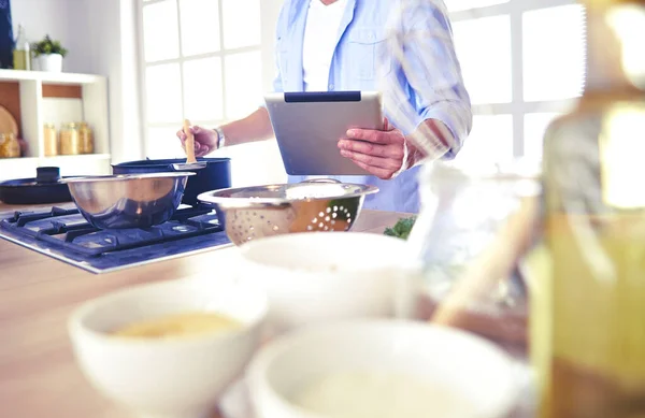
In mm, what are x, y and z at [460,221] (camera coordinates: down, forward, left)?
(8, 374, -87)

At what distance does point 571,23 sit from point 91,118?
9.39ft

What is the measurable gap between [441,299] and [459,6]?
1.90m

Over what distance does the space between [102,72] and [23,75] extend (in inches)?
19.5

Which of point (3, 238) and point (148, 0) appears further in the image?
point (148, 0)

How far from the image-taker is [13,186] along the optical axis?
1462 millimetres

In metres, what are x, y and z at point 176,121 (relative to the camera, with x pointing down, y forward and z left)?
(-0.49, 3.36, 0.82)

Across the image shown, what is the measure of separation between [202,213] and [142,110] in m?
2.63

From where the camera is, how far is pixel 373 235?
1.70ft

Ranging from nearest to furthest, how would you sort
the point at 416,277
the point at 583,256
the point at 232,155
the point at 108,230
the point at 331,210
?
the point at 583,256
the point at 416,277
the point at 331,210
the point at 108,230
the point at 232,155

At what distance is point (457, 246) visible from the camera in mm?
379

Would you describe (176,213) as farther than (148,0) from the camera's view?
No

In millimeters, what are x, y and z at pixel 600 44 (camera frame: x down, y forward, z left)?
(-65, 237, -111)

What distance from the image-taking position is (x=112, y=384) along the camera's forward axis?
32cm

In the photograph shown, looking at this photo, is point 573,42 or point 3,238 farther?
point 573,42

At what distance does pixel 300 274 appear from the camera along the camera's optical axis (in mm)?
400

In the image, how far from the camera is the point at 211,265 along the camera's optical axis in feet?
2.53

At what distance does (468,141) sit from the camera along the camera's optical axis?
2.04m

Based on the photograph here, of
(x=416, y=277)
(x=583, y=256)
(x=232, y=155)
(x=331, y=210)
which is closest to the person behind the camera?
(x=583, y=256)

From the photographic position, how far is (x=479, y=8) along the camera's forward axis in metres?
2.01

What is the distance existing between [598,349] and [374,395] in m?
0.10

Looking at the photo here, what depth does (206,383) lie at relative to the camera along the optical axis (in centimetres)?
32

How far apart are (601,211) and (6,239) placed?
3.35 ft
